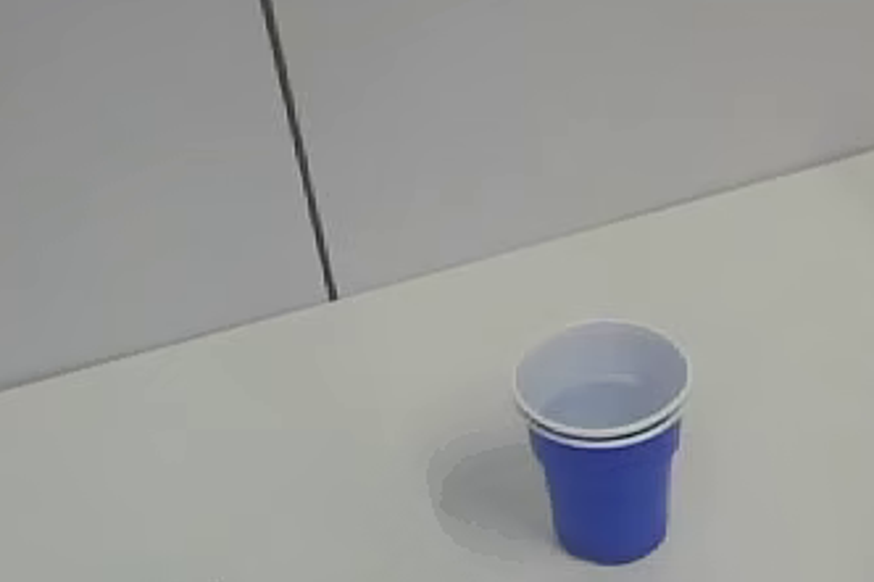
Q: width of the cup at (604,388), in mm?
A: about 59 mm
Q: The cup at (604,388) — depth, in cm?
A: about 55.3 cm
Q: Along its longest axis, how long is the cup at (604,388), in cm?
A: about 10.0 cm
